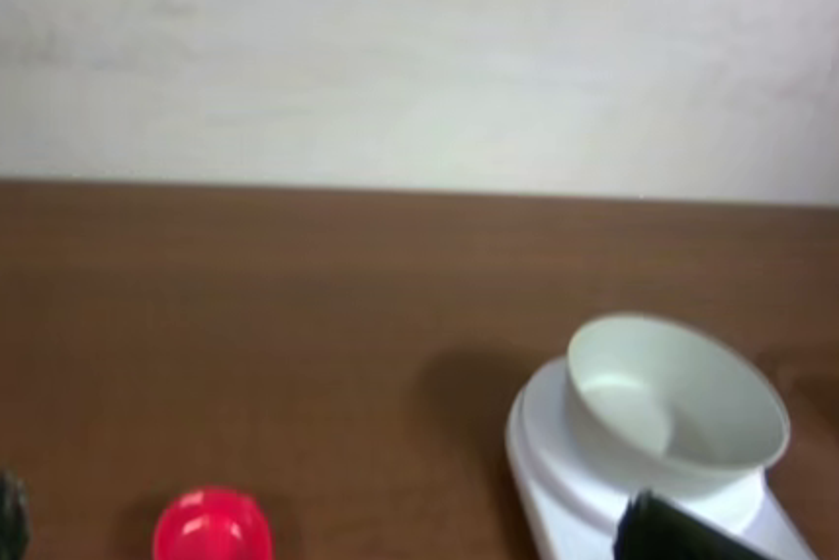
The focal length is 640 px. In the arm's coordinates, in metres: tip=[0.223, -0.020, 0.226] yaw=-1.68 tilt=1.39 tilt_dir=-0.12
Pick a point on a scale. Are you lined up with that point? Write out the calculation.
Scale: at (572, 502)
Spot straight below the gripper: below the picture
Error right in the picture ≈ 0.154 m
Error up in the picture ≈ 0.162 m
Picture right, in the arm's axes = (cos(yaw), sin(yaw)) = (cos(-1.68), sin(-1.68)) = (-0.109, -0.994)
Picture up, in the arm's axes = (-sin(yaw), cos(yaw)) = (0.994, -0.109)
Move = error right · picture right + error up · picture up = 0.154 · (-0.109, -0.994) + 0.162 · (0.994, -0.109) = (0.144, -0.171) m
New position = tip + move = (0.223, -0.020) + (0.144, -0.171) = (0.367, -0.191) m
Length of the move = √(0.144² + (-0.171)²) = 0.224 m
Lined up (within 0.02 m)? 0.224 ≥ 0.02, so no
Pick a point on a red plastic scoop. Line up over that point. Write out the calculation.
Red plastic scoop: at (210, 541)
Spot straight below the gripper: below the picture
Error right in the picture ≈ -0.046 m
Error up in the picture ≈ 0.140 m
Picture right, in the arm's axes = (cos(yaw), sin(yaw)) = (cos(-1.68), sin(-1.68)) = (-0.109, -0.994)
Picture up, in the arm's axes = (-sin(yaw), cos(yaw)) = (0.994, -0.109)
Move = error right · picture right + error up · picture up = -0.046 · (-0.109, -0.994) + 0.140 · (0.994, -0.109) = (0.144, 0.030) m
New position = tip + move = (0.223, -0.020) + (0.144, 0.030) = (0.367, 0.010) m
Length of the move = √(0.144² + 0.030²) = 0.147 m
Lined up already (within 0.02 m)? 0.147 ≥ 0.02, so no
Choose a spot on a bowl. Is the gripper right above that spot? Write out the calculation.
Bowl: at (679, 423)
Spot straight below the gripper: below the picture
Error right in the picture ≈ 0.237 m
Error up in the picture ≈ 0.216 m
Picture right, in the arm's axes = (cos(yaw), sin(yaw)) = (cos(-1.68), sin(-1.68)) = (-0.109, -0.994)
Picture up, in the arm's axes = (-sin(yaw), cos(yaw)) = (0.994, -0.109)
Move = error right · picture right + error up · picture up = 0.237 · (-0.109, -0.994) + 0.216 · (0.994, -0.109) = (0.189, -0.259) m
New position = tip + move = (0.223, -0.020) + (0.189, -0.259) = (0.412, -0.279) m
Length of the move = √(0.189² + (-0.259)²) = 0.321 m
Lined up (within 0.02 m)? 0.321 ≥ 0.02, so no
